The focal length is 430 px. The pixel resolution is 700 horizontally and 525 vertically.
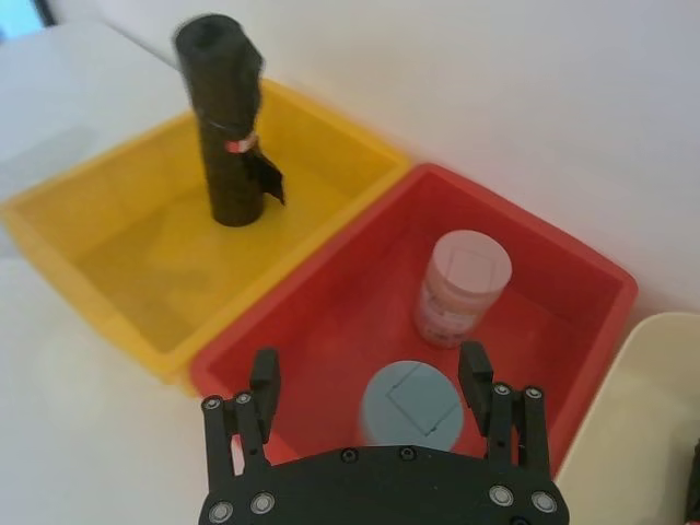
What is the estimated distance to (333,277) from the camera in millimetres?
298

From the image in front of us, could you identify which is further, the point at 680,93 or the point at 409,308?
the point at 409,308

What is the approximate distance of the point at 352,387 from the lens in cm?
29.7

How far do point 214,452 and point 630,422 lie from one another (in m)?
0.293

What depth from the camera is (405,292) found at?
343mm

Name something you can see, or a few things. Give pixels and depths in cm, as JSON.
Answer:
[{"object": "blue-grey capped cylinder", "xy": [413, 404], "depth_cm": 20.7}, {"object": "pale pink jar", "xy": [465, 284], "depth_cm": 25.7}]

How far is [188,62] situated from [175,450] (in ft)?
0.772

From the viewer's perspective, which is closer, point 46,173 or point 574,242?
point 574,242

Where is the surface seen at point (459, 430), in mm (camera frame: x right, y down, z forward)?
(51, 80, 203)

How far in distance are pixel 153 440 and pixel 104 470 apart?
0.031 m

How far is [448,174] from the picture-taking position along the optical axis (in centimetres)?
33.4

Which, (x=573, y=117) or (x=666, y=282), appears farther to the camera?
(x=666, y=282)

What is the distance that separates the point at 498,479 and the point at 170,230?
0.330 m

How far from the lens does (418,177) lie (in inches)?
12.91

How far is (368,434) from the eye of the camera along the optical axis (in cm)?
20.3

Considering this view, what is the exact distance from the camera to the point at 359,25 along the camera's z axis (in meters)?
0.319

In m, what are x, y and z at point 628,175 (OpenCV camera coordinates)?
(0.167, -0.053, 0.257)

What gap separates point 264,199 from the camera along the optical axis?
372 millimetres
